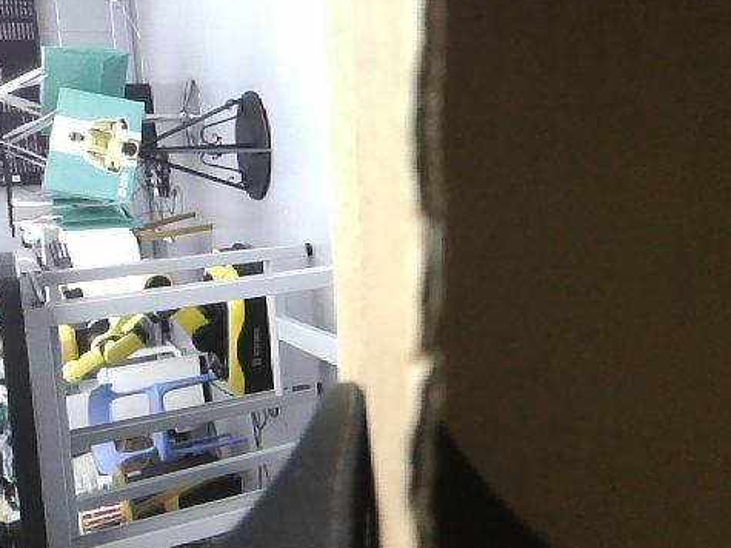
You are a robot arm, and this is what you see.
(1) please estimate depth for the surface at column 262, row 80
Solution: Roughly 3.5m from the viewpoint.
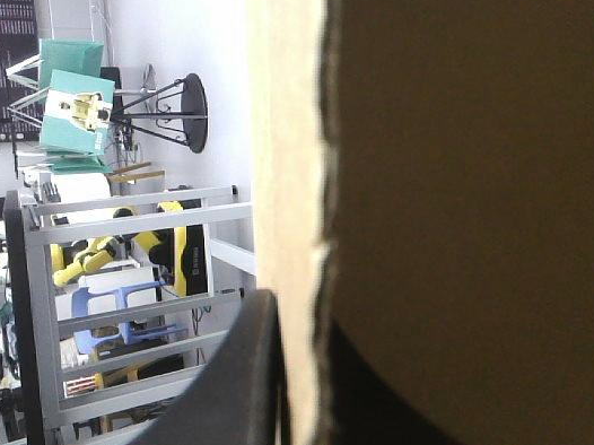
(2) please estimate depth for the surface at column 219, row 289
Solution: Roughly 3.5m from the viewpoint.
